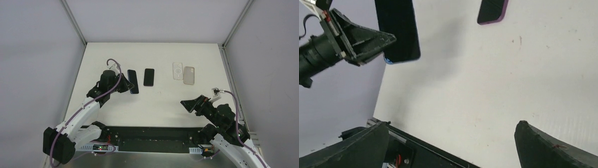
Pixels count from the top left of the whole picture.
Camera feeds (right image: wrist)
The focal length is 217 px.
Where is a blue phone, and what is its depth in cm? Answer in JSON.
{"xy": [397, 25], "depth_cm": 40.8}
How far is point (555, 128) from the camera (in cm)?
29.7
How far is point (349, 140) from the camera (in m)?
0.105
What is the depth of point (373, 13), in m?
0.833
